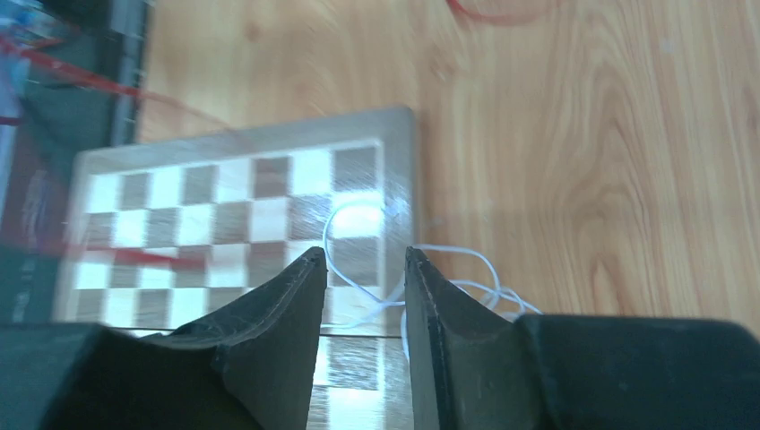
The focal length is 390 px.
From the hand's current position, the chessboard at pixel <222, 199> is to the left.
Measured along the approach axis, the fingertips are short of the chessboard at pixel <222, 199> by 4.0 inches.
